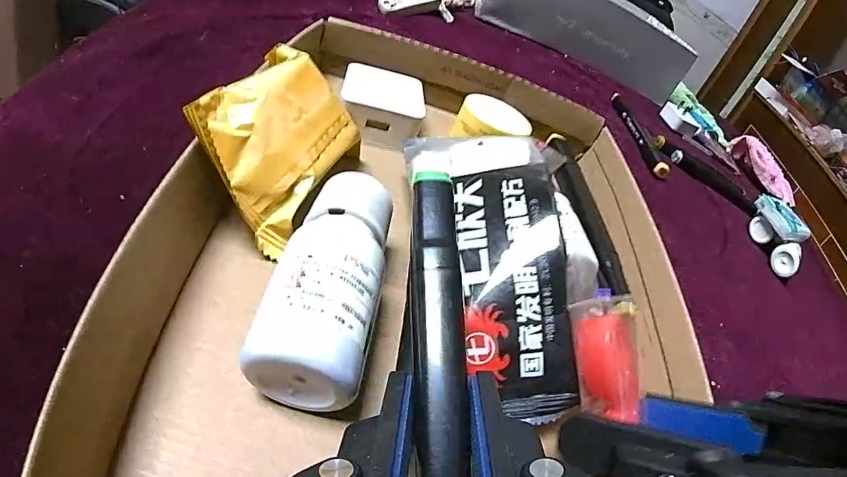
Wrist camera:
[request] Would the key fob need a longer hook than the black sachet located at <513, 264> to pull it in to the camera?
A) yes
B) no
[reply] A)
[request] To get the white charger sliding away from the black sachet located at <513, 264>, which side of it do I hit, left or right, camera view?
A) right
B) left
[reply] A)
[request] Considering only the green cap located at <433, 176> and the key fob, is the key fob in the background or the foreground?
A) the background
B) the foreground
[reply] A)
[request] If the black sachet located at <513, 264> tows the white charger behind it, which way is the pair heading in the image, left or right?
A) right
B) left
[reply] A)
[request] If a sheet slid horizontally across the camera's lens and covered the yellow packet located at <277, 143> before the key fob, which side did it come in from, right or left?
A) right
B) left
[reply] B)
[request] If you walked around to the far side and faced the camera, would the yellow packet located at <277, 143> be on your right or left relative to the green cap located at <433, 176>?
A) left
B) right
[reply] B)
